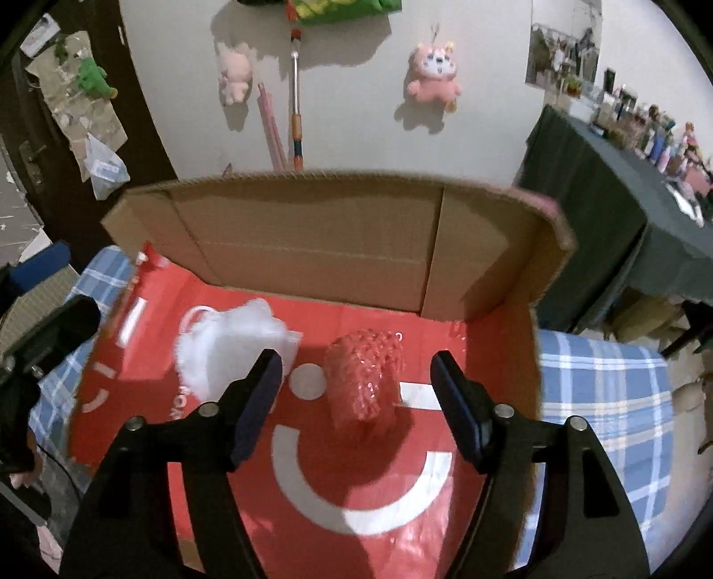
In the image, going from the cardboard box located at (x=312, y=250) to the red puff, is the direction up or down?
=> down
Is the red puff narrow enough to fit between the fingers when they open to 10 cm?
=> yes
